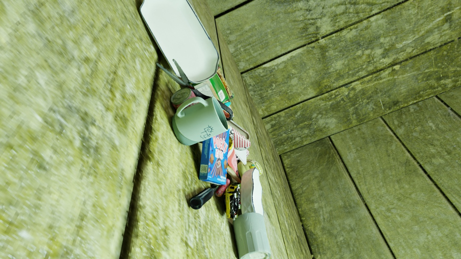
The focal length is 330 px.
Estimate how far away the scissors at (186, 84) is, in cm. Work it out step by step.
Opposite edges: (156, 63), (232, 118)
True span across the view ≈ 23.4 cm
Span in the image = √((232 - 156)² + (118 - 63)²) = 94 px
Distance from the camera = focal length × true span / span in the image = 330 × 23.4 / 94 = 82.1 cm
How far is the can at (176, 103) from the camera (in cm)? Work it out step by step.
Opposite edges: (184, 87), (180, 143)
True span across the view ≈ 13.7 cm
Span in the image = √((184 - 180)² + (143 - 87)²) = 56 px
Distance from the camera = focal length × true span / span in the image = 330 × 13.7 / 56 = 80.7 cm
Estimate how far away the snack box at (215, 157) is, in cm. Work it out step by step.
Opposite edges: (227, 129), (222, 184)
True span across the view ≈ 13.5 cm
Span in the image = √((227 - 222)² + (184 - 129)²) = 55 px
Distance from the camera = focal length × true span / span in the image = 330 × 13.5 / 55 = 81.0 cm
